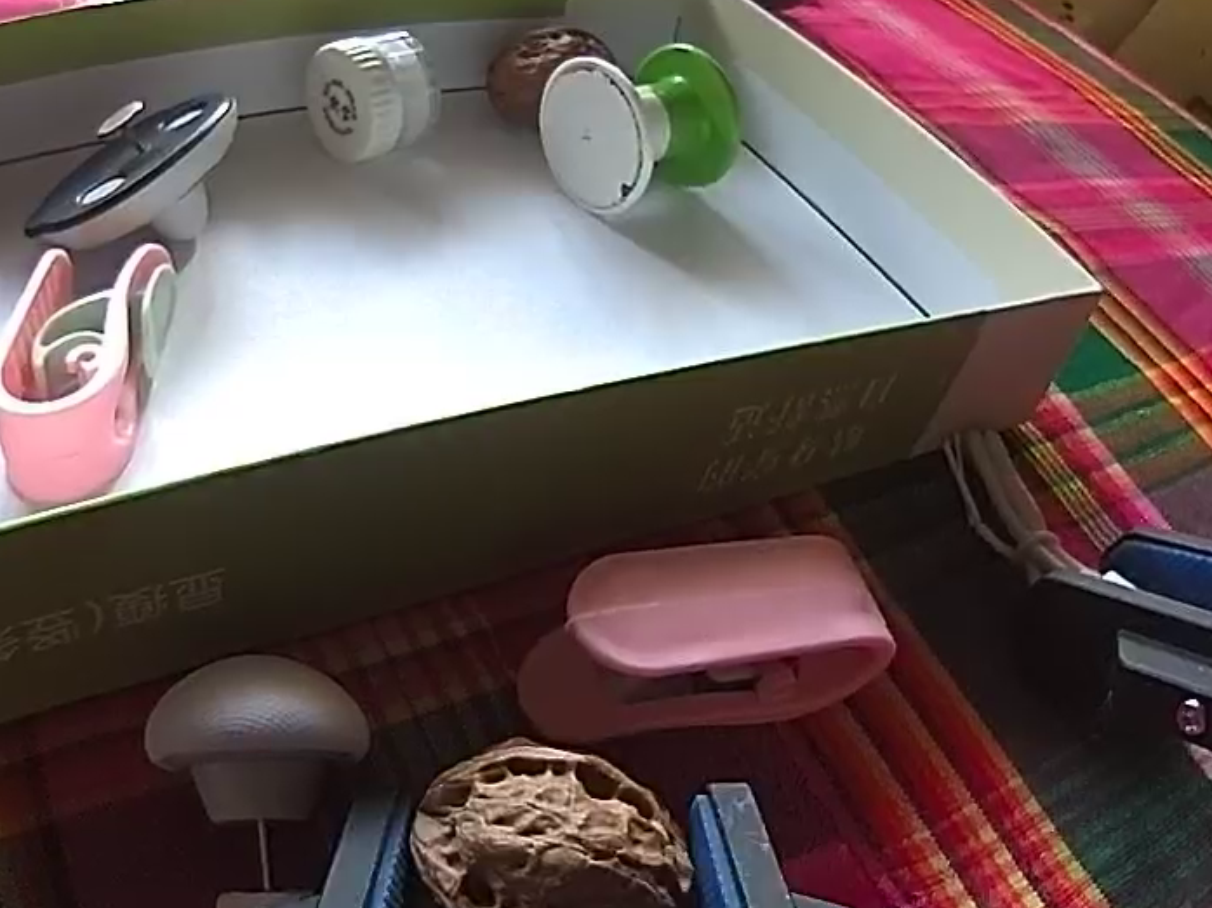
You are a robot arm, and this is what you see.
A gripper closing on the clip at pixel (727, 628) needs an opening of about 2.3 centimetres.
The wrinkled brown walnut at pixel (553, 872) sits 10.3 centimetres from the camera.
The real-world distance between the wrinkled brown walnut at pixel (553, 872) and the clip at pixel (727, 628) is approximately 4.1 centimetres.
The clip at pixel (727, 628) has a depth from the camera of 13.0 centimetres.
